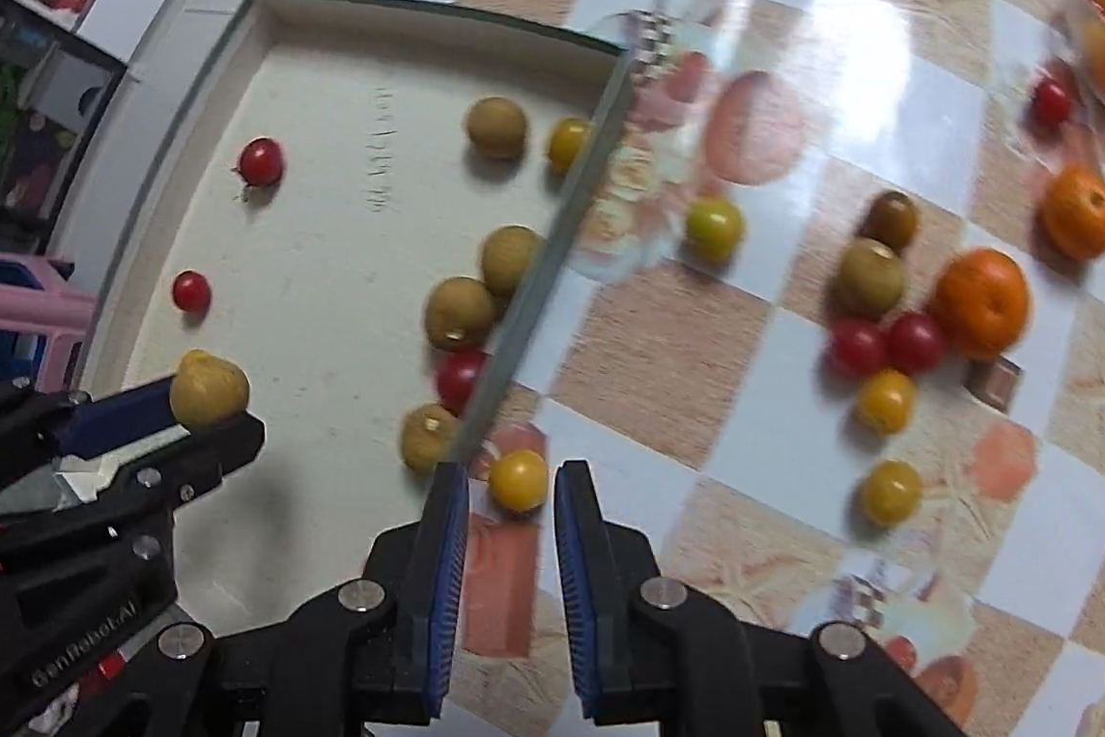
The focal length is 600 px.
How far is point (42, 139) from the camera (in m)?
1.062
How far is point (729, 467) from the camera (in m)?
0.196
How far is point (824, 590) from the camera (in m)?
0.177
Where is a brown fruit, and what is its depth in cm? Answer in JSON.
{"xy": [460, 307], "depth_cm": 20.7}
